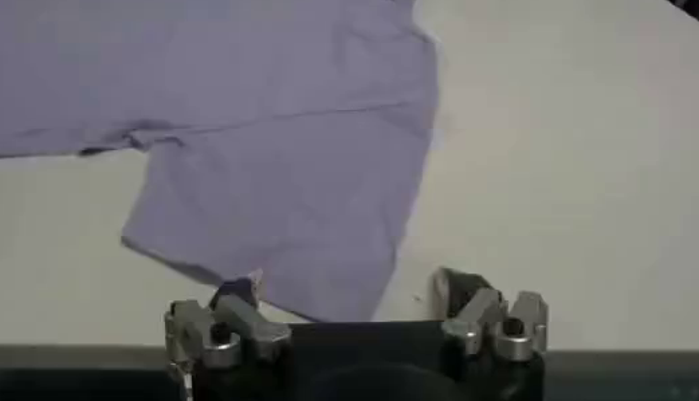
The spot at column 51, row 200 appears at a camera distance of 26 cm.
Of the two, the spot at column 7, row 160 and the spot at column 113, row 295, the one nearest the camera is the spot at column 113, row 295.
From where the picture was taken, the spot at column 580, row 275 is about 23 cm away.
From the viewpoint of this photo, the spot at column 3, row 301 is 21 cm away.
A string stretched from the spot at column 113, row 295 to the spot at column 51, row 200 would measure 9 cm.
For the spot at column 330, row 204 versus the spot at column 286, row 129, closer to the camera is the spot at column 330, row 204.
